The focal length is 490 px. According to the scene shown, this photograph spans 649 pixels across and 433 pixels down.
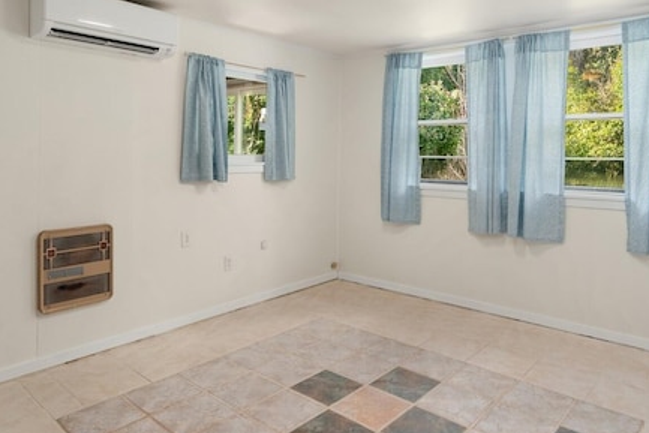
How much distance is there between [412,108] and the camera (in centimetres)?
471

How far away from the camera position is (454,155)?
465cm

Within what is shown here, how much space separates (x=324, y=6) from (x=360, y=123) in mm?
1751

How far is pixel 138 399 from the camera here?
9.22ft

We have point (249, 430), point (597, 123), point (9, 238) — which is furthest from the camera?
point (597, 123)

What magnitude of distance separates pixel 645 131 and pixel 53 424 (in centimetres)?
407

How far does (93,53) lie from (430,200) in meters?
3.01

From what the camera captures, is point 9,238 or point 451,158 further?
point 451,158

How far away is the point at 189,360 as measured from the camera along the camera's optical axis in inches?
132

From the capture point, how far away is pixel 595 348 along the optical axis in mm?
3472

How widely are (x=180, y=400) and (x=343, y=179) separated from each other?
10.4 feet

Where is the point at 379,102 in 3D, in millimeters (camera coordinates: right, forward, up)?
(575, 5020, 1157)

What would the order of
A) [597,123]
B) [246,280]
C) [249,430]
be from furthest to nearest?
1. [246,280]
2. [597,123]
3. [249,430]

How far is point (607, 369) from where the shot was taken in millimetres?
3114

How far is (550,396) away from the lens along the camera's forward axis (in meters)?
2.75

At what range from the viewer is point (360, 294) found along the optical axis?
4942 millimetres

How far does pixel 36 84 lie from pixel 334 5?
1993 mm

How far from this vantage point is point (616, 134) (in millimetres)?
3662

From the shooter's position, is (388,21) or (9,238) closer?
(9,238)

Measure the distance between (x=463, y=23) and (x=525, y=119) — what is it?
0.91 meters

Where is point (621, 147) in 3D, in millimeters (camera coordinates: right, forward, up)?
(2283, 3645, 529)

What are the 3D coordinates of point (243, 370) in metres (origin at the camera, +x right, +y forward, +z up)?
(-0.52, 3.17, -1.00)

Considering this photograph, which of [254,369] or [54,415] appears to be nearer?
[54,415]
